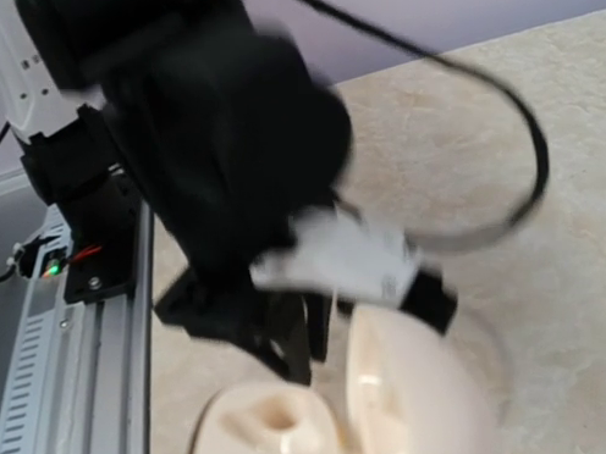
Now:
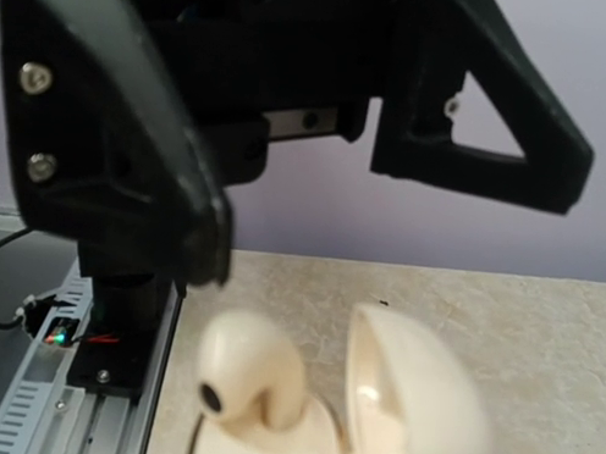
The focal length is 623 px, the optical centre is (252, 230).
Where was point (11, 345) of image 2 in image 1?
[11, 293]
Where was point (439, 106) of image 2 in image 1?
moved
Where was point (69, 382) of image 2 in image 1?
[67, 302]
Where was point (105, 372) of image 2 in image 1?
[95, 279]
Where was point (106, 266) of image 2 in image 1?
[55, 182]
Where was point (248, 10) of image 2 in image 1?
out of view
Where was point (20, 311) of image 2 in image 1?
[10, 261]
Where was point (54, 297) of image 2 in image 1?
[39, 237]
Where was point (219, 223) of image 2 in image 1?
moved
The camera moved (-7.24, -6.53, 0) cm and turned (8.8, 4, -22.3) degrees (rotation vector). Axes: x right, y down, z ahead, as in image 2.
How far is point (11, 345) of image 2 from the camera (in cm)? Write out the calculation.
In image 1: (11, 293)
Lens distortion: too large to triangulate
Estimated depth ≈ 57.6 cm
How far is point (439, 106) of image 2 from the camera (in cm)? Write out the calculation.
In image 1: it moved, so can't triangulate
Estimated depth ≈ 17.5 cm
